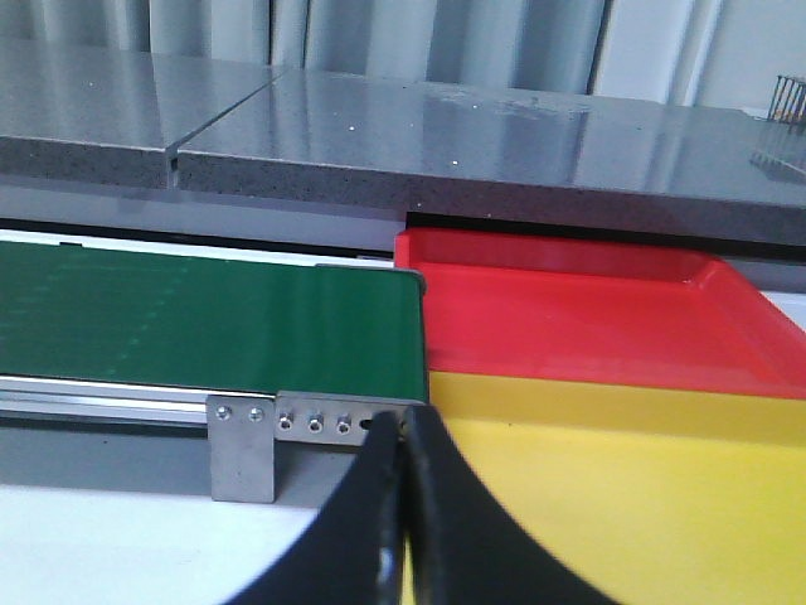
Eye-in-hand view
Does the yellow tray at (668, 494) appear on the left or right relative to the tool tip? right
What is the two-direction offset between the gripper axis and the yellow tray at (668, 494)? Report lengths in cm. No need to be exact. 15 to the right; 17 down
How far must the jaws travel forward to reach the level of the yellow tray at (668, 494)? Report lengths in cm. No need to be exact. 20
